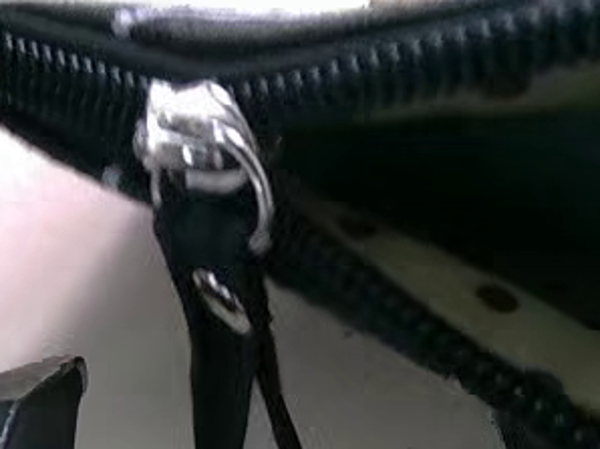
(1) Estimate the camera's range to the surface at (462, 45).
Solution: 6.5 cm
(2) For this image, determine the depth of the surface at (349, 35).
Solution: 7.2 cm
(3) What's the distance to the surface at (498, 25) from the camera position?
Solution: 6.5 cm
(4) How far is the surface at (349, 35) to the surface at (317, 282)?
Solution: 2.2 cm
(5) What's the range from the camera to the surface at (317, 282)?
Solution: 7.1 cm
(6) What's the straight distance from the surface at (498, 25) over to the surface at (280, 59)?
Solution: 1.9 cm
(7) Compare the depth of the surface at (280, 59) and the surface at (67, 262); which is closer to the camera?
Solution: The surface at (280, 59)
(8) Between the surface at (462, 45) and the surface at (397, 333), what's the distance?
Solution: 2.4 cm
